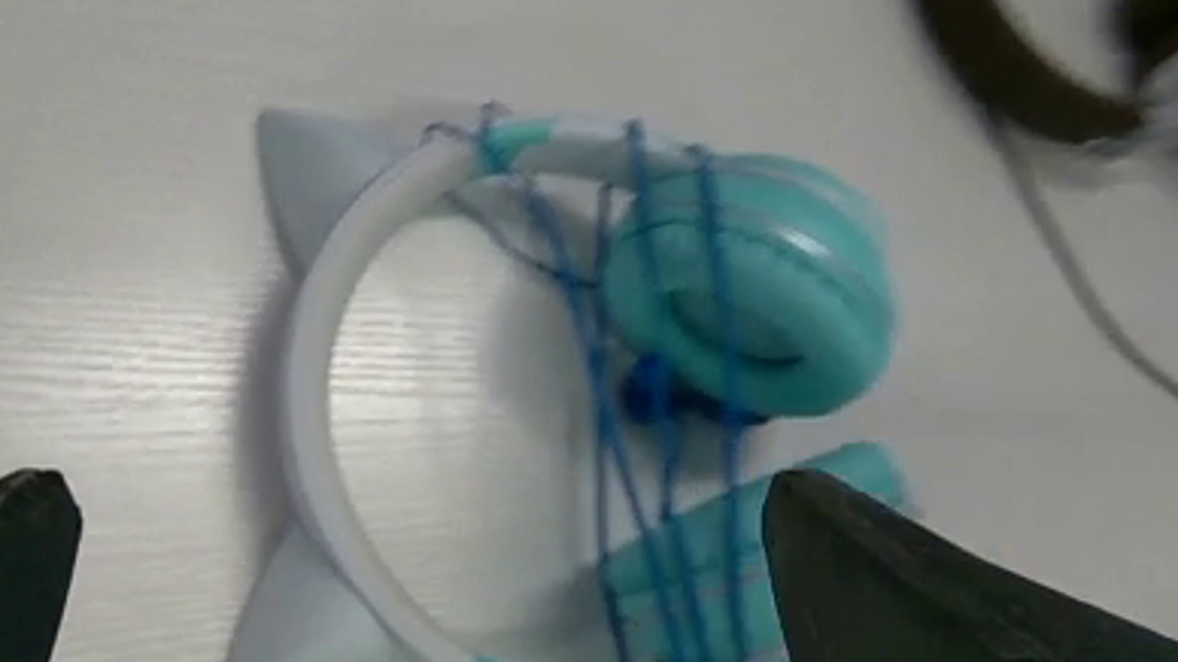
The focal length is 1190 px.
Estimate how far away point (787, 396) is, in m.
0.353
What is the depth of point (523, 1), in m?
0.407
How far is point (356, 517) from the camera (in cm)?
31.7
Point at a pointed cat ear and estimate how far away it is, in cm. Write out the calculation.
Pixel: (320, 162)
Opposite edges: (259, 121), (350, 202)
Size in the image = sqrt((350 - 259)**2 + (202 - 121)**2) = 122 px
True size ~ 3.6 cm
Depth = focal length * true size / size in the image = 1190 * 3.6 / 122 = 35.1 cm
